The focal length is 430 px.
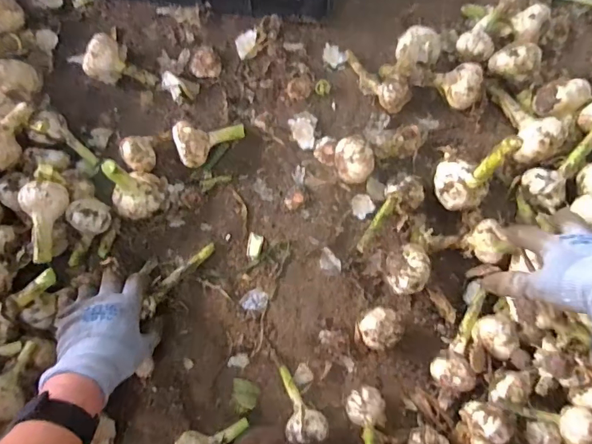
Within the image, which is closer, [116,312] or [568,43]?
[116,312]

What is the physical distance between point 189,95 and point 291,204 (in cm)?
20.9

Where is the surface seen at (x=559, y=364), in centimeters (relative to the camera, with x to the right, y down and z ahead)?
(27.1, 14.7, 44.6)

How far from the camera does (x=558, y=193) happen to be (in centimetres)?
52.0

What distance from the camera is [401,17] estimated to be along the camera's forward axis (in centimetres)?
63.4

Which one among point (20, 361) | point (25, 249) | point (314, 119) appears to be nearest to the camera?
point (20, 361)

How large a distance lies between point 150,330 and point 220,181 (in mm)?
207

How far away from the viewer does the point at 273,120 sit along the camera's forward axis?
0.594m

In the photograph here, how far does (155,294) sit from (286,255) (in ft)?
0.549

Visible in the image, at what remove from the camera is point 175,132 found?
54.3cm

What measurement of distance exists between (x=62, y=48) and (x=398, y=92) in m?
0.479

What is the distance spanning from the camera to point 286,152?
1.917 ft

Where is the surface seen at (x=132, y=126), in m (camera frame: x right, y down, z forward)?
(-0.228, -0.132, 0.595)

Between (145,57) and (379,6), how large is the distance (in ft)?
1.158

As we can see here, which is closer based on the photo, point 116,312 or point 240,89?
point 116,312

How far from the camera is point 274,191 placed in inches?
22.67

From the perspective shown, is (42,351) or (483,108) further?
(483,108)

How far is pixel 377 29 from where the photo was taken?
0.635 metres

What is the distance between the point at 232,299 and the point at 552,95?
1.596 ft

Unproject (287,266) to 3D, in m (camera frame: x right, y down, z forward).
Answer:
(-0.011, 0.057, 0.548)

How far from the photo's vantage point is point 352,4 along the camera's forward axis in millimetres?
648

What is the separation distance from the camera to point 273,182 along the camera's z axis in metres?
0.579

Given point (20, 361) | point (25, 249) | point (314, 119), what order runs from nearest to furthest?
point (20, 361) → point (25, 249) → point (314, 119)
